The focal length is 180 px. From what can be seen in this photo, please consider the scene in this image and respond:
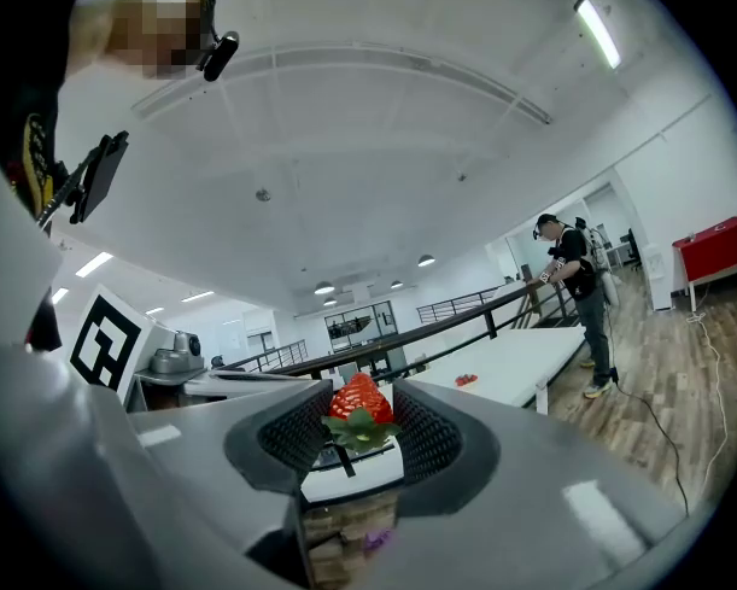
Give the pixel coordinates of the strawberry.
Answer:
(360, 402)

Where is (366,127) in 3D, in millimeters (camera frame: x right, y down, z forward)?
(-27, -2329, 1977)

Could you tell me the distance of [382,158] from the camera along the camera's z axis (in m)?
2.58

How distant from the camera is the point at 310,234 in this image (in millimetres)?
3902

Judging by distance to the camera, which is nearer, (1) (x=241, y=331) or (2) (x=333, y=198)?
(2) (x=333, y=198)

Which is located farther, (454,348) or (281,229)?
(281,229)

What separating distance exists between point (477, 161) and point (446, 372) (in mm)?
4199

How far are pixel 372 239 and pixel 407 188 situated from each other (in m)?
1.80

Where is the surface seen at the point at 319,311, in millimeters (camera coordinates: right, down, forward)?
(-2135, 734, 7658)

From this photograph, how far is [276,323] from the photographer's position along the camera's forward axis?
552.4 centimetres

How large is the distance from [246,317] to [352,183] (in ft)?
16.74

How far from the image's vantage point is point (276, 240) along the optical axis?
364.1 cm

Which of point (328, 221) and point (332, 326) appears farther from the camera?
point (332, 326)

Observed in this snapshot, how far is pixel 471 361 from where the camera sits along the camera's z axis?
978 millimetres

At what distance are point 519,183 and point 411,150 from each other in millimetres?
2505

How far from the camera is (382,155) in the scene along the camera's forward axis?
251.3 centimetres

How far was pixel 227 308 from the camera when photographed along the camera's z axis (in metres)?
5.06

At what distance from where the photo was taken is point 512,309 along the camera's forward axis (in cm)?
327.7
